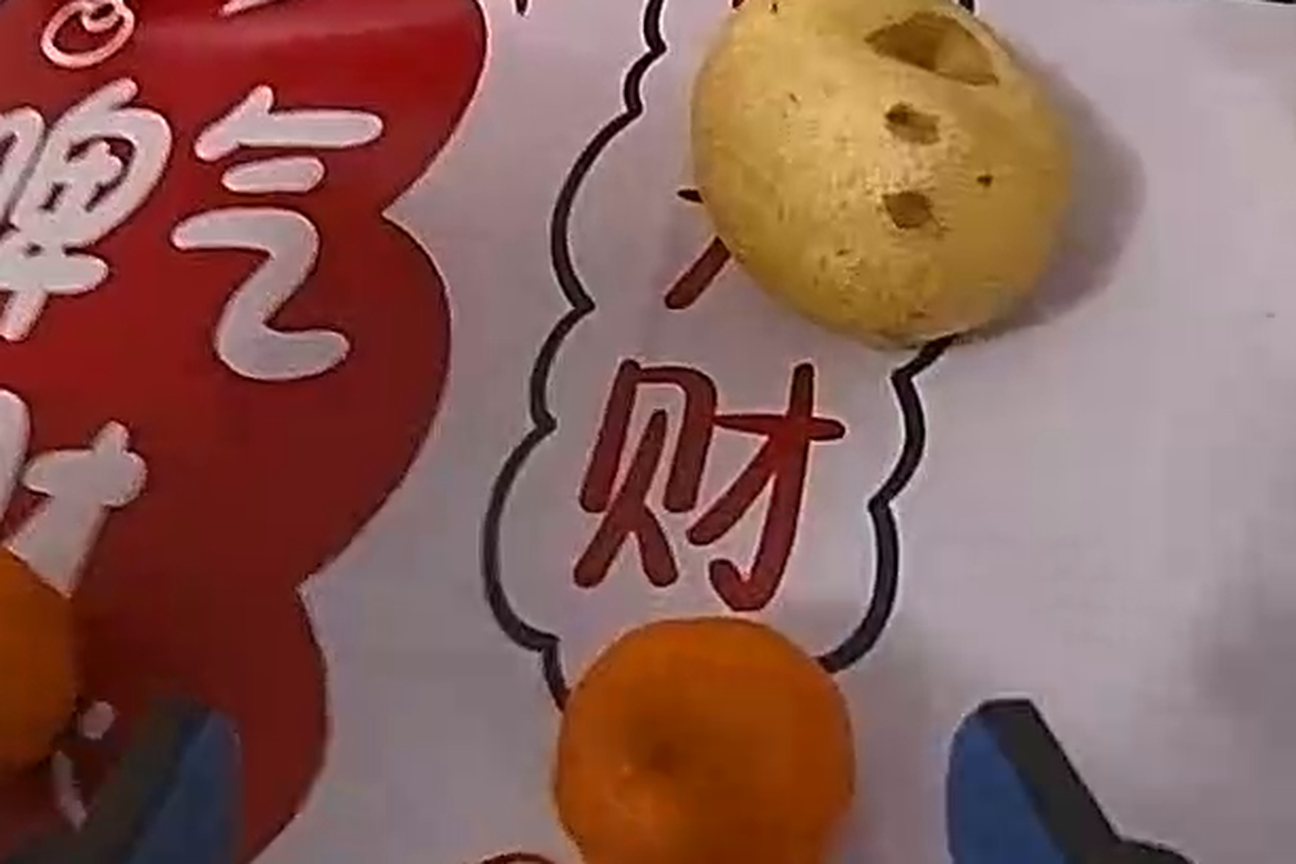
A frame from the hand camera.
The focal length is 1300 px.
| width of the pear at (879, 145) | 7.1cm |
| the pear at (879, 145) range from camera | 19.8cm |
